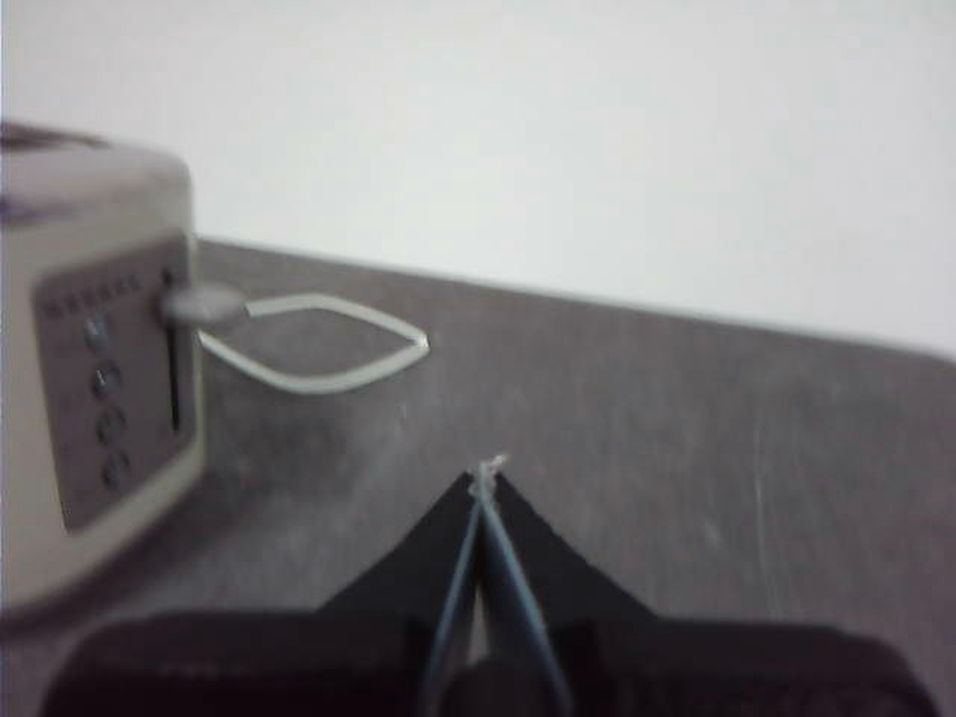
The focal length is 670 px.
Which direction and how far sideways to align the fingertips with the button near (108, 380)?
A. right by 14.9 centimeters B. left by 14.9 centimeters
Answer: B.
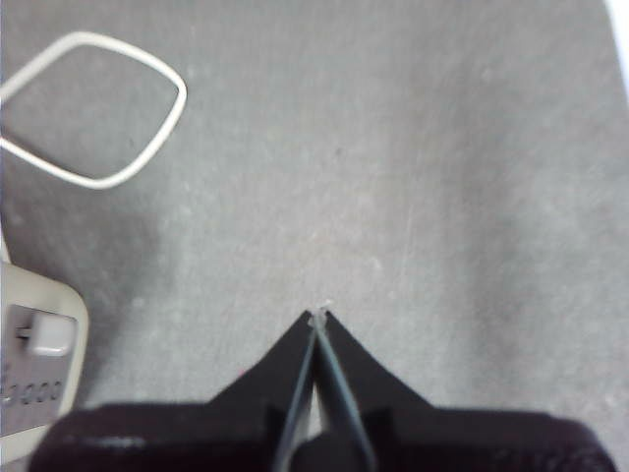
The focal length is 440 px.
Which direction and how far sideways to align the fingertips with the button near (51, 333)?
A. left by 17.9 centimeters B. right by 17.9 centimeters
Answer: A.
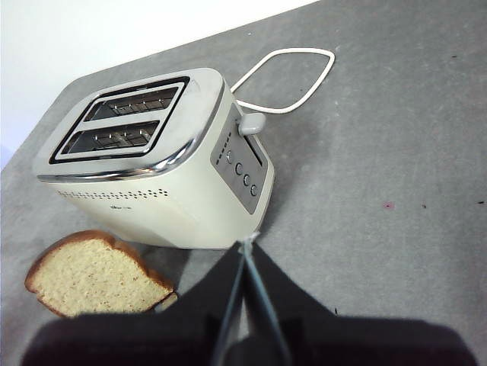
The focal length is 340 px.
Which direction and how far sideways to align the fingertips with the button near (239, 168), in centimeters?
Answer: left by 1.2 centimeters
